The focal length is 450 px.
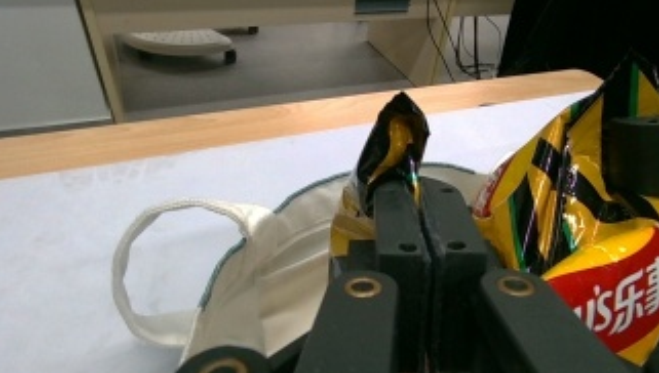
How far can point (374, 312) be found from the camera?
0.206 feet

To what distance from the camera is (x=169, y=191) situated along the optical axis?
0.373 metres

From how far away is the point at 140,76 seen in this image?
5.810ft

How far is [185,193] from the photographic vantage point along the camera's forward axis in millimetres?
373

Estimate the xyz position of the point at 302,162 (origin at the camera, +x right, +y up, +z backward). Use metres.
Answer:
(-0.024, 0.022, -0.416)

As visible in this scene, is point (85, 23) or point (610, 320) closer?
point (610, 320)

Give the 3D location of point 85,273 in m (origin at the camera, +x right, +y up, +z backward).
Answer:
(-0.159, -0.057, -0.305)

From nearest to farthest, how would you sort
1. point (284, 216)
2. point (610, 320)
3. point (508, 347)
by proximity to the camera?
point (508, 347)
point (610, 320)
point (284, 216)

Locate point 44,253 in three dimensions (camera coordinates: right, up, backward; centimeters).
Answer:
(-19.2, -4.5, -31.7)

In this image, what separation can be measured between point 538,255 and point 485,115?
43.0cm

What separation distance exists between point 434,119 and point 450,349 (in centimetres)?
43.7

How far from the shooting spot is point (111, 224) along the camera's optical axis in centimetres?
34.1

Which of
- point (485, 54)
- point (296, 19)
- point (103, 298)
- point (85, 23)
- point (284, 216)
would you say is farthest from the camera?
point (485, 54)

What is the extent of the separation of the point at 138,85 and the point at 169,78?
11.3 cm

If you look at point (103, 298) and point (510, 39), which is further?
point (510, 39)

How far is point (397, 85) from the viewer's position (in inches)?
73.47

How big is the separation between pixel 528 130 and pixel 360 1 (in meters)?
1.162

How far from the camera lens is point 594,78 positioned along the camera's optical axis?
25.98 inches

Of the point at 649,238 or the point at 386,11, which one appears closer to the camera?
the point at 649,238

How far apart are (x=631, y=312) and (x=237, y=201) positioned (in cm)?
31.1

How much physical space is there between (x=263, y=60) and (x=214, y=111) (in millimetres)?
454

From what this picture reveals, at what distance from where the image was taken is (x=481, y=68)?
188.0cm

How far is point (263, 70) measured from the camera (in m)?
1.885
